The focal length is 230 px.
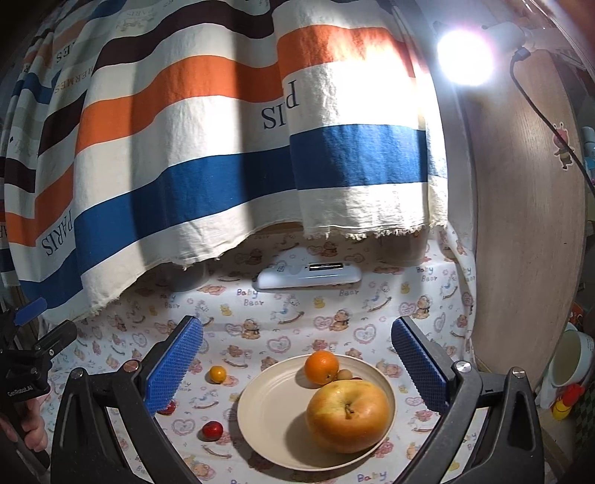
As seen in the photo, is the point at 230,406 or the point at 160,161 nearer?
the point at 160,161

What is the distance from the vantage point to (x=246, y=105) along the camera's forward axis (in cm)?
26.2

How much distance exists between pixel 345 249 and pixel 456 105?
12.96 inches

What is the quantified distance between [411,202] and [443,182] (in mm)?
46

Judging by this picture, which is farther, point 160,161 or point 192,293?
point 192,293

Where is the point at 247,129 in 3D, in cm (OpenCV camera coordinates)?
(-6.9, -16.6, 27.6)

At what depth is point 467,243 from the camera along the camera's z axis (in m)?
0.30

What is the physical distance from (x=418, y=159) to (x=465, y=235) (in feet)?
0.61

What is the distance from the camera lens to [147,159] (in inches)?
8.89

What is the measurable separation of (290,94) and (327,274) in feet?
0.73

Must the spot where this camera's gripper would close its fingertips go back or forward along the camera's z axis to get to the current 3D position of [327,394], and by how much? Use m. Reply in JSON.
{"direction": "forward", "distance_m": 0.064}

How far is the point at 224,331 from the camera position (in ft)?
1.04

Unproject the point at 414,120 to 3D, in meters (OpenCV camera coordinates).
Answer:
(0.130, -0.145, 0.198)

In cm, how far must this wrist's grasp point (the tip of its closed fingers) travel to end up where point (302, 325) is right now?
20.0

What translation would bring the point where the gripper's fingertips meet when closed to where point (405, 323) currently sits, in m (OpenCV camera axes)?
(0.049, -0.003, -0.036)

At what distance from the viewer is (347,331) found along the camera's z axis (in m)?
0.32

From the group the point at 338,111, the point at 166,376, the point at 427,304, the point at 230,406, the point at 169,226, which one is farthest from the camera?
the point at 427,304

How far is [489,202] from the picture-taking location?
0.24 metres

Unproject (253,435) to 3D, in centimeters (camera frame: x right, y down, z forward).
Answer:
(-5.0, 21.3, 19.6)

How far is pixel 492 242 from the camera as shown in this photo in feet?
0.81

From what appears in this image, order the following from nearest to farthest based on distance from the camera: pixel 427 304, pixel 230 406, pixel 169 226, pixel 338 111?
pixel 338 111
pixel 169 226
pixel 230 406
pixel 427 304

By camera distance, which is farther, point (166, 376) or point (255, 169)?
point (255, 169)

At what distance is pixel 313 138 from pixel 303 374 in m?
0.32

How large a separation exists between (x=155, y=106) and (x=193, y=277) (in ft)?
0.83

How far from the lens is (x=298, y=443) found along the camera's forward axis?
0.628 ft

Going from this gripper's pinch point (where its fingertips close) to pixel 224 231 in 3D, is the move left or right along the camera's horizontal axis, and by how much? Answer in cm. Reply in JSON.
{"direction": "left", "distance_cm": 8.5}

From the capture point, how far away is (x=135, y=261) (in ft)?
0.79
